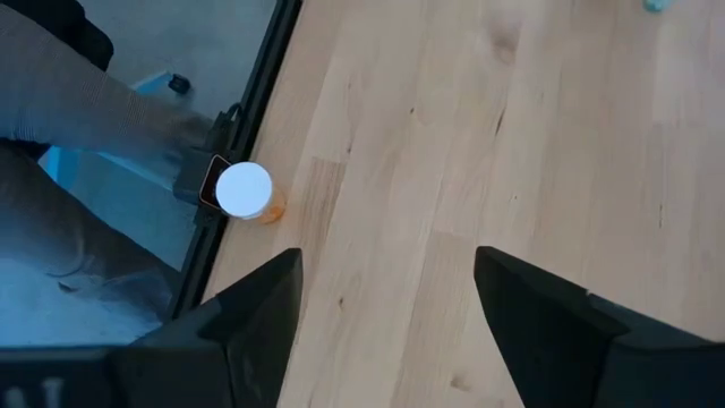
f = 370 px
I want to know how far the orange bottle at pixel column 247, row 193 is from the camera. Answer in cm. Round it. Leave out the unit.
29
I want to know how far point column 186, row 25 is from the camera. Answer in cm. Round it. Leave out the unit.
124
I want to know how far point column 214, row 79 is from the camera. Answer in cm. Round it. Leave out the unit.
119
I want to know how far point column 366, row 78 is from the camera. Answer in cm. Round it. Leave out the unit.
39
